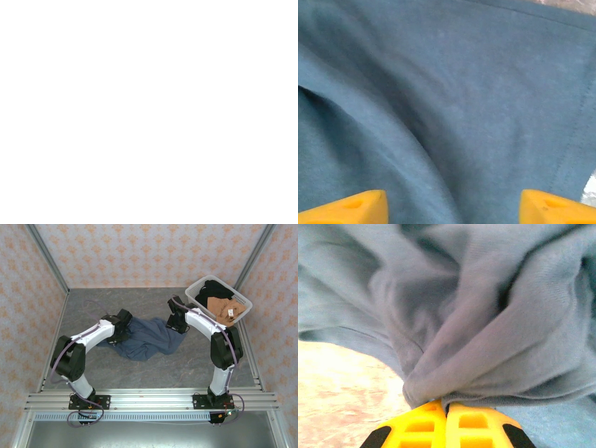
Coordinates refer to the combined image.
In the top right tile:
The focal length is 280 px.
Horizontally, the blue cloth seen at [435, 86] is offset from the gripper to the left.
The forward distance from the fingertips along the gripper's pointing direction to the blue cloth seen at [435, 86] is 8 cm.
